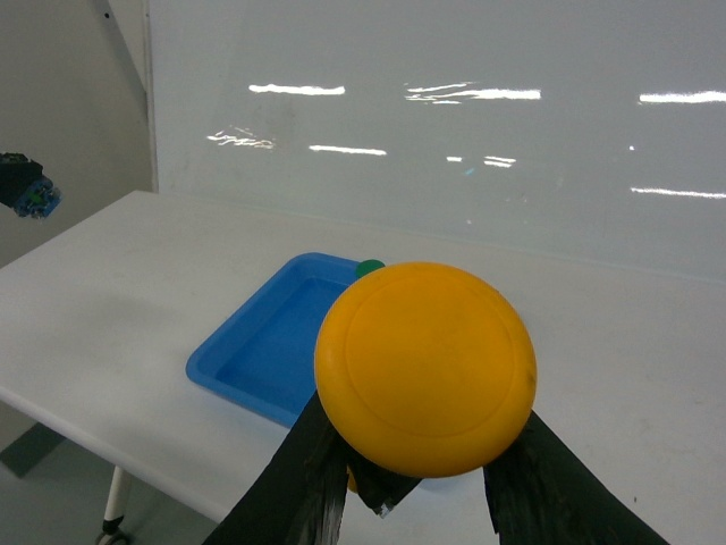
Q: Give the depth of the spot at pixel (x=475, y=444) relative to the camera. I need it in cm.
A: 7 centimetres
Q: Give the depth of the yellow button at (x=424, y=366) relative to the camera. I need it in cm.
A: 7 centimetres
Q: Give the depth of the wheeled leg at (x=112, y=509) relative to the camera. I need it in cm.
A: 106 centimetres
Q: Give the depth of the spot at pixel (x=34, y=252) relative to the camera. I need it in cm.
A: 85 centimetres
Q: Give the depth of the spot at pixel (x=657, y=480) relative to the camera. I need it in cm.
A: 40 centimetres
